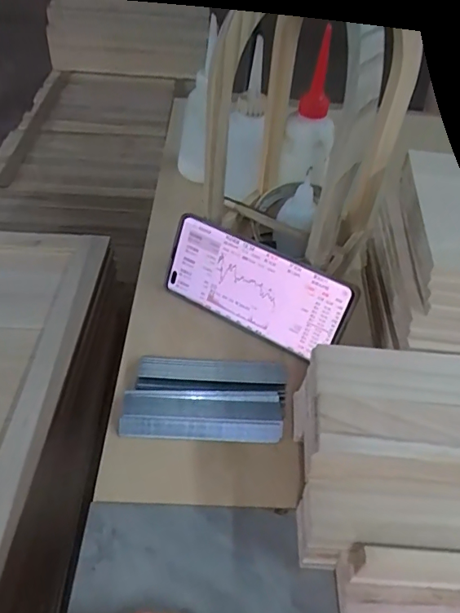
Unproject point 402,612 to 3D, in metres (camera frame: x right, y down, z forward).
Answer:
(0.094, 0.166, 0.262)

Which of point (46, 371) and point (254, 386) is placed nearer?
point (254, 386)

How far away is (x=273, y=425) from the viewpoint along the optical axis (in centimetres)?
35.3

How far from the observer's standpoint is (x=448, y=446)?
0.287 meters

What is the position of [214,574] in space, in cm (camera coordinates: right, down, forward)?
(-0.9, 16.0, 28.9)

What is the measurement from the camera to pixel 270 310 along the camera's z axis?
404 millimetres

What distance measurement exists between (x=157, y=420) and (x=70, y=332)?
0.201 meters

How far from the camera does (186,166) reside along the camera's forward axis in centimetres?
56.7

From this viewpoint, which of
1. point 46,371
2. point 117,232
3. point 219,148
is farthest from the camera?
point 117,232

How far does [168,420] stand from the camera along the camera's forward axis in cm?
35.4

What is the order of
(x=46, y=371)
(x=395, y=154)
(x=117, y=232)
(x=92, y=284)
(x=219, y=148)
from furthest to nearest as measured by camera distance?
(x=117, y=232), (x=92, y=284), (x=46, y=371), (x=395, y=154), (x=219, y=148)

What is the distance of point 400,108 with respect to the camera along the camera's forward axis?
382 millimetres

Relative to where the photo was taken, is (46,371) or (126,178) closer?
(46,371)

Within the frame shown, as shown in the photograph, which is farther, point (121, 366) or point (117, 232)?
point (117, 232)

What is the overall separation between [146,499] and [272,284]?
0.188 meters

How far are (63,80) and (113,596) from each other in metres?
1.453

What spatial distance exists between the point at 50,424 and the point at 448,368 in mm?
343

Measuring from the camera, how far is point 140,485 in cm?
32.3

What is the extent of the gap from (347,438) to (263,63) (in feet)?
1.144

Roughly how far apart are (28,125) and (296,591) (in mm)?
1146

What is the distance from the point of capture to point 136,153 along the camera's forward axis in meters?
1.083

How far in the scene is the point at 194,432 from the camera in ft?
1.152

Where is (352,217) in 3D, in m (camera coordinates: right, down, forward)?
(0.117, -0.085, 0.462)
